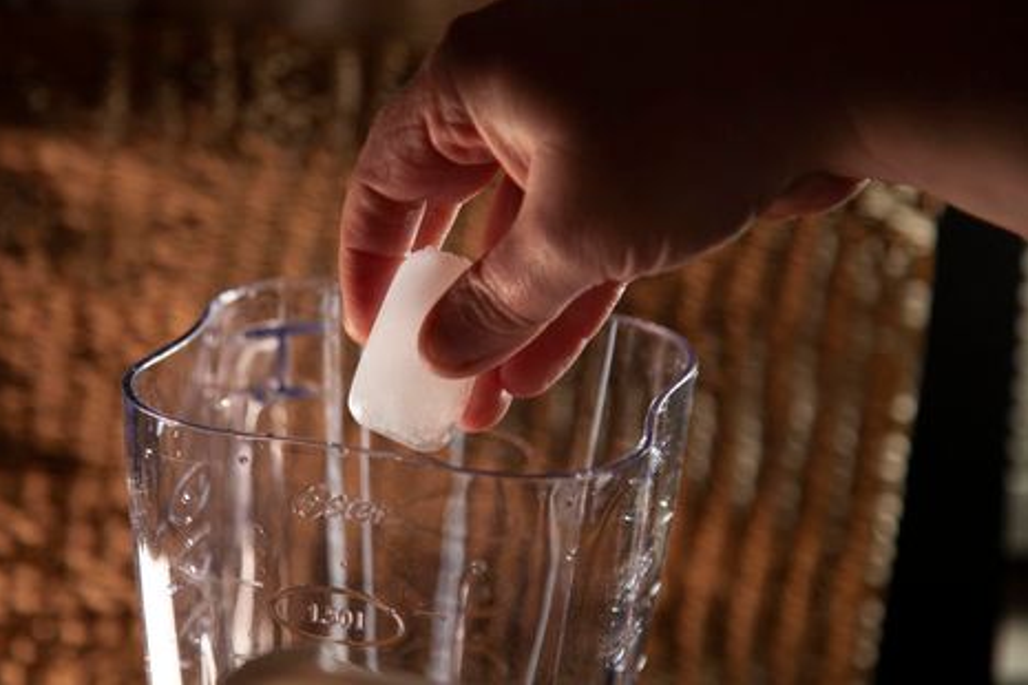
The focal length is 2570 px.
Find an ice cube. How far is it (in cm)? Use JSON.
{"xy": [401, 363], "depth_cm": 59.5}
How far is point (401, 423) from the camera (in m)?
0.599
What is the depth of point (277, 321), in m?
0.653
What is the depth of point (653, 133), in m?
0.556
